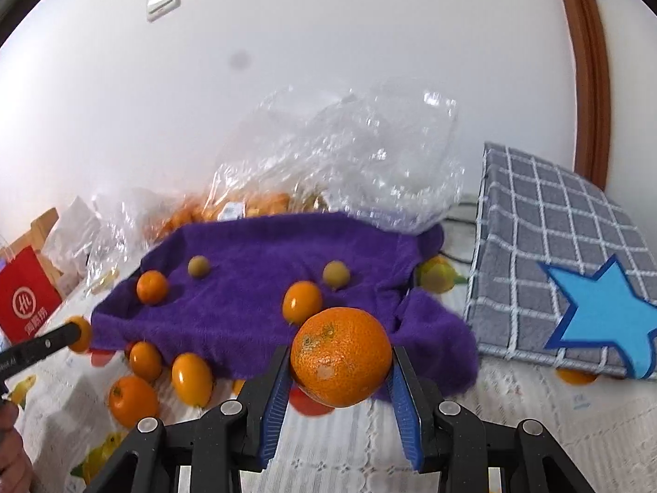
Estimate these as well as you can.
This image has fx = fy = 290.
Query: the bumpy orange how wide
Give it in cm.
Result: around 3.9 cm
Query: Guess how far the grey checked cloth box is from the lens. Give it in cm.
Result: around 21.8 cm
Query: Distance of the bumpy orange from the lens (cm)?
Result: around 9.9 cm
